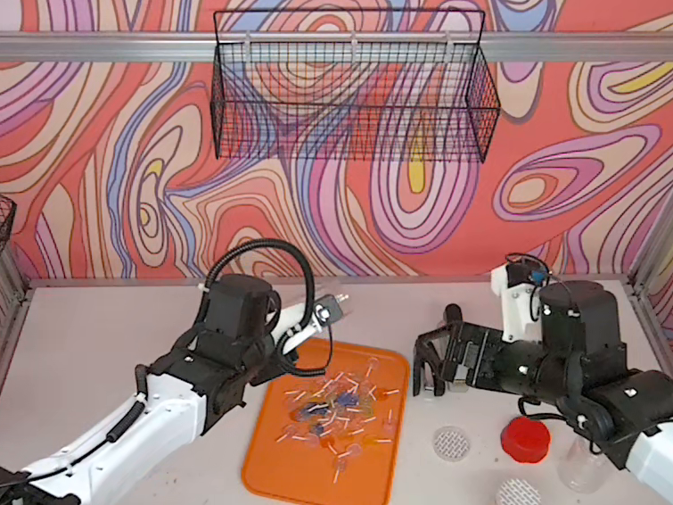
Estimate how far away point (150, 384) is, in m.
0.611
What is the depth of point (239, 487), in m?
0.960
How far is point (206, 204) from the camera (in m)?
1.138
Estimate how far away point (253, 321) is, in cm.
70.2
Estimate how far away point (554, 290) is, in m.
0.625
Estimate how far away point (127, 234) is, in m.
1.184
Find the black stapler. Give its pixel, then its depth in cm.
(422, 383), 105.8 cm
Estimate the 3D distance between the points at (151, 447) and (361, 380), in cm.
56.2
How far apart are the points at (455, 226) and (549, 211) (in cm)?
16.5
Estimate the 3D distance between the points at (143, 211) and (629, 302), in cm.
89.9
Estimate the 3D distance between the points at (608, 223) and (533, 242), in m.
0.133
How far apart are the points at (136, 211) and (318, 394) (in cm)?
46.0
